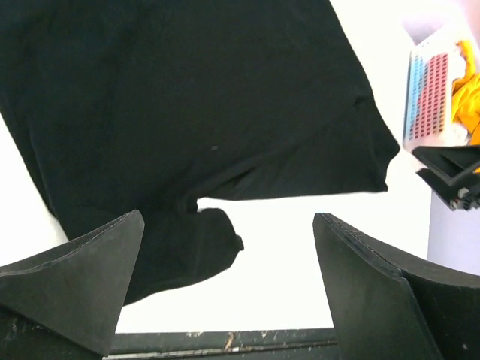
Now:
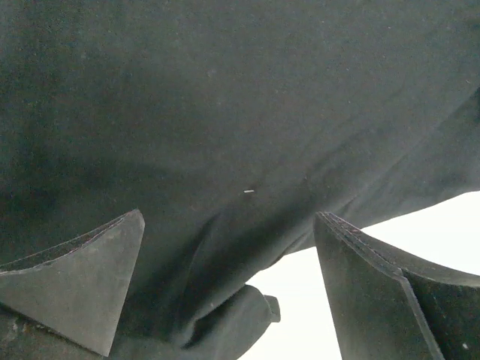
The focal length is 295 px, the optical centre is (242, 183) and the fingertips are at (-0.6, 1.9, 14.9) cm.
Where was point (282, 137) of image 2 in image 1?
[233, 115]
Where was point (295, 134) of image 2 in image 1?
[241, 115]
